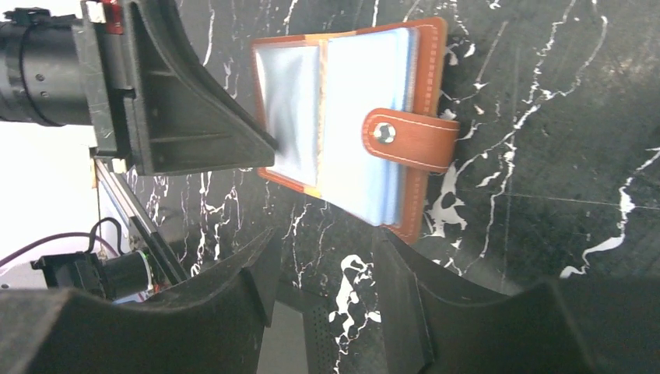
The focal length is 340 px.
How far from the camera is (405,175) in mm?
164

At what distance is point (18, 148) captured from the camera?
1.934ft

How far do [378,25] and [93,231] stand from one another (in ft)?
1.751

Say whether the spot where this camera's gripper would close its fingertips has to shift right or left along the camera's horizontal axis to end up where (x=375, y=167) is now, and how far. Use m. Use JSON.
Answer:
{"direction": "right", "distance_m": 0.031}

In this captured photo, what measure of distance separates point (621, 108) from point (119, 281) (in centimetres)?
56.1

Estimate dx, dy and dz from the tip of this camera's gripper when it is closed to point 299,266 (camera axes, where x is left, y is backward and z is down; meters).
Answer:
(0.017, -0.118, 0.043)

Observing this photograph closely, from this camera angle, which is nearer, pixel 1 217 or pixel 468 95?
pixel 468 95

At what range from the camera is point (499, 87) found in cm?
14.6

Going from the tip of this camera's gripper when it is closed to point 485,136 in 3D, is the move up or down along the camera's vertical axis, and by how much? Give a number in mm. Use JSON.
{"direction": "up", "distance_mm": 42}

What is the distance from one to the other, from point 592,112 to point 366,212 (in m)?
0.106

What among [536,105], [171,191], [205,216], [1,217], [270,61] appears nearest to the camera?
[536,105]

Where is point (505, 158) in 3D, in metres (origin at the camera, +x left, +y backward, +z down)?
(-0.078, -0.149, -0.014)

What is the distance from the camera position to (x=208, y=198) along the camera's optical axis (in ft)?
1.173

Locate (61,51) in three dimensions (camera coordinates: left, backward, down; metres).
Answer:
(0.145, -0.180, -0.075)

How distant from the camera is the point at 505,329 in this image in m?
0.043

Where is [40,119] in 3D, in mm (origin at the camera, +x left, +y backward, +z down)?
(167, -191, -41)

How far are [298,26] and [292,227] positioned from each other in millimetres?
144

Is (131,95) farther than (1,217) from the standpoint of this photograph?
No

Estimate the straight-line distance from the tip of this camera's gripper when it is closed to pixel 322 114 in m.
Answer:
0.082

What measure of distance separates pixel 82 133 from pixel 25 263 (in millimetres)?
335

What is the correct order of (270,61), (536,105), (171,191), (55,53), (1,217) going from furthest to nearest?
(1,217)
(171,191)
(270,61)
(55,53)
(536,105)

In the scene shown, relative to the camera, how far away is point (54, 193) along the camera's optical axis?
67.1 centimetres

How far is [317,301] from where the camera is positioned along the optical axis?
0.248 metres

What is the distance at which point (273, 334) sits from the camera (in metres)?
0.261

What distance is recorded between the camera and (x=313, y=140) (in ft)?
0.704

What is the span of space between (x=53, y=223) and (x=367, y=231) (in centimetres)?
78.2

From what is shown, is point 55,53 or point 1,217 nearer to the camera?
point 55,53
